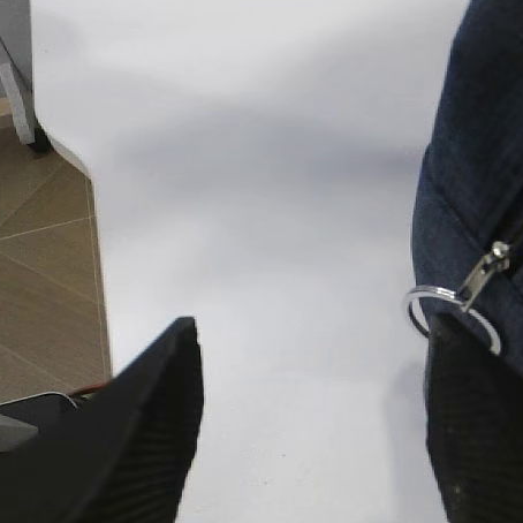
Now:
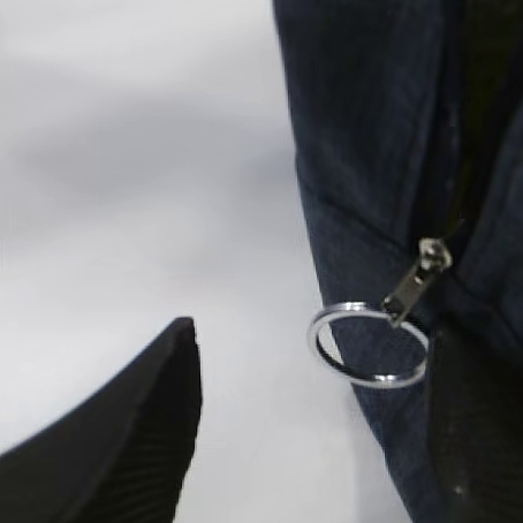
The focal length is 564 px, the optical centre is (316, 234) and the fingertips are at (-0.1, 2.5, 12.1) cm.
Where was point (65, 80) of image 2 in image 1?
[152, 89]
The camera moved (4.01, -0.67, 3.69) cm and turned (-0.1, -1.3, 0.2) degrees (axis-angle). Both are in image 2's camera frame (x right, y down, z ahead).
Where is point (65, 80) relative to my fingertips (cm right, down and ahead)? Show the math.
Same point in image 1: (152, 89)
Lens distortion: small
With the camera's turn undone = (152, 89) rotated by (0.1, 1.3, -0.2) degrees = (165, 89)
Shift in x = 165 - 65 = 100 px
Pixels from centre = 165 - 316 = -151 px
Depth = (focal length * move right - pixels from centre * move ahead) / shift = (564 * 4.01 - (-151) * 3.69) / 100 = (2261.64 - (-557.19)) / 100 = 2818.83 / 100 = 28.2 cm
Right of the camera ~ -12.4 cm
Down from the camera ~ -7.6 cm
From the fingertips = (right, down, depth) - fingertips = (-12.4, -7.6, 28.2) - (-0.1, 2.5, 12.1) = (-12.3, -10.1, 16.1) cm
Is that point where the fingertips would close? no
